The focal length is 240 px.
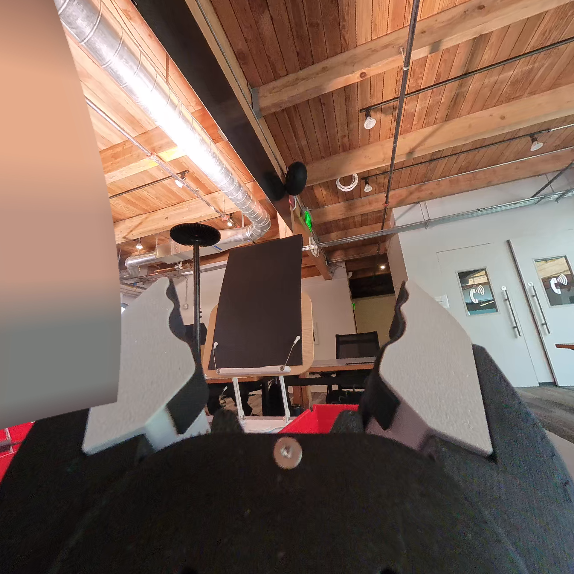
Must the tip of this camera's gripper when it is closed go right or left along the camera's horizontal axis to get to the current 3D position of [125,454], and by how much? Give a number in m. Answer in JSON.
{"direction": "left", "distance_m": 0.035}

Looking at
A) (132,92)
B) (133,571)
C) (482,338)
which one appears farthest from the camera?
(482,338)

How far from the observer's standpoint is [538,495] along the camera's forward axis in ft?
0.156

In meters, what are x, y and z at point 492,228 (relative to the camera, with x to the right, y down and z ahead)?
(3.636, -1.035, 4.267)

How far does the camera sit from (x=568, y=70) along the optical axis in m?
2.517

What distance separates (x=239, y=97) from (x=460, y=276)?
439.1cm

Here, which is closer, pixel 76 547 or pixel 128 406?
pixel 76 547

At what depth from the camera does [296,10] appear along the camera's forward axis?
6.183ft

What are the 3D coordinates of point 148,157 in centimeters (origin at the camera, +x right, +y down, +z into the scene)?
(-140.2, -130.8, 244.2)

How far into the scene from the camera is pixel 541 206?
13.493 ft

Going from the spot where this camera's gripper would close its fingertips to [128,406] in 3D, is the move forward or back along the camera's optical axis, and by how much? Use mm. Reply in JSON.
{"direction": "back", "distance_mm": 83}

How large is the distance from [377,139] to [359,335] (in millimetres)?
2563

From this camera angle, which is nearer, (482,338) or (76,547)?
(76,547)

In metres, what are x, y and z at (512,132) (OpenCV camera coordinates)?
(3.045, -2.088, 3.250)

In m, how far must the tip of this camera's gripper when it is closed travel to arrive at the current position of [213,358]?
0.639

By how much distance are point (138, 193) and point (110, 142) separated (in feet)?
3.346

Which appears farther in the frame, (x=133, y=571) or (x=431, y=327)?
(x=431, y=327)

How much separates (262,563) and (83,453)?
0.145 ft

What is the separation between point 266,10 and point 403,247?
12.930 feet

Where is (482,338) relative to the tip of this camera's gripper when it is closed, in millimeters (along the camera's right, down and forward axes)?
(3254, 873, 3872)

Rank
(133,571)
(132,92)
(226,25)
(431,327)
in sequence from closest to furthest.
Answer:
(133,571) < (431,327) < (132,92) < (226,25)

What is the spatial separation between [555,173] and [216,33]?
5.540m

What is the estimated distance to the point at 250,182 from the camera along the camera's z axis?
3585mm

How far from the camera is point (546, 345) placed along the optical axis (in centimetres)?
370.8

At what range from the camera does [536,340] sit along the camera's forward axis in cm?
378.6

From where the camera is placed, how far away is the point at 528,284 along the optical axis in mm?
3955

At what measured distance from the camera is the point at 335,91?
8.272ft
